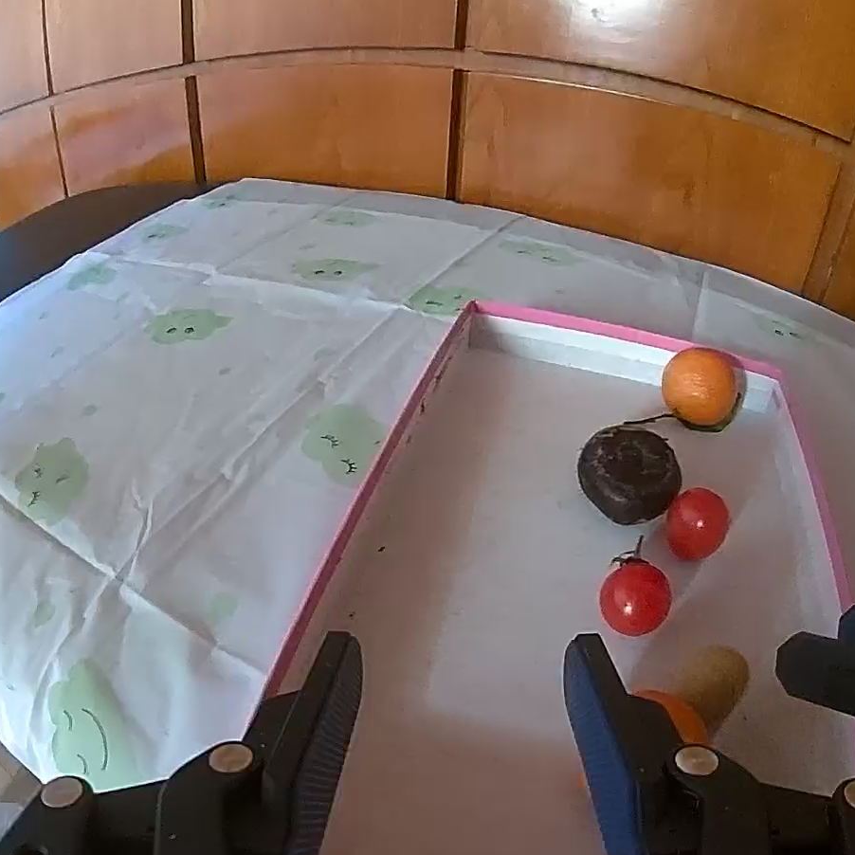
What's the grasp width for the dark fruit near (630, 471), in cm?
4.3 centimetres.
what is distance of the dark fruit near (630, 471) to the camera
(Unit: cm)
23.1 centimetres.
